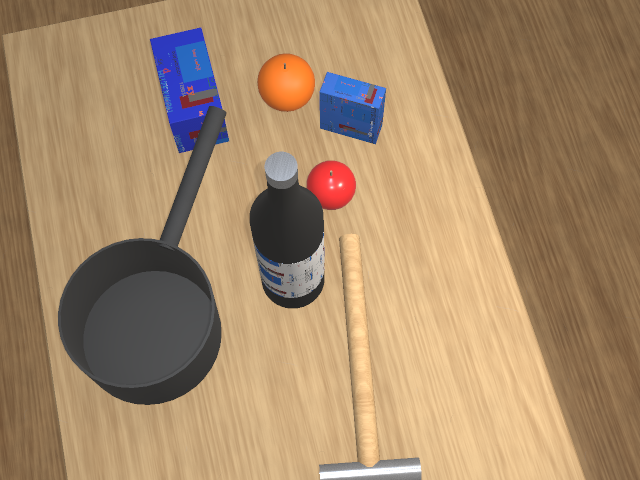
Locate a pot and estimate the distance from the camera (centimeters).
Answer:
[147, 304], 112.3 centimeters

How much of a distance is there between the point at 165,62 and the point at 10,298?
102.4 centimetres

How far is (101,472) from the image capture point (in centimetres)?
105.4

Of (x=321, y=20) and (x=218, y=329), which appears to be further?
(x=321, y=20)

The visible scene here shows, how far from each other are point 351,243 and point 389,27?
1.078 ft

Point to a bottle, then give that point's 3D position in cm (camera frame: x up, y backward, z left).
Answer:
(288,235), at (0.4, -93.6, 3.1)

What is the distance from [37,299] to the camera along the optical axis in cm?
200.6

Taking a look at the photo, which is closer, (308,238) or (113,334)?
(308,238)

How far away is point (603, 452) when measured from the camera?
187.3 cm

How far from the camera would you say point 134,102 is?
4.041 feet

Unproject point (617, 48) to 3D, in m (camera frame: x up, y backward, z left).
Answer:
(0.451, -2.226, -0.700)

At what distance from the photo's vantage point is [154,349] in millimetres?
1102

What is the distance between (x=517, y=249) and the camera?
2038mm

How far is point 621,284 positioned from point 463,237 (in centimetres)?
97.3

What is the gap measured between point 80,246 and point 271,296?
9.74 inches

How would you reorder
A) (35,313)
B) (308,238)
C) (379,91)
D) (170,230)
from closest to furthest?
1. (308,238)
2. (170,230)
3. (379,91)
4. (35,313)

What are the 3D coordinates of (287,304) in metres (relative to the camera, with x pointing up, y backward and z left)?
(-0.076, -1.110, 0.038)

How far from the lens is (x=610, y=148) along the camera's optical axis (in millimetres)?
2127

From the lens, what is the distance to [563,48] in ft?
7.309
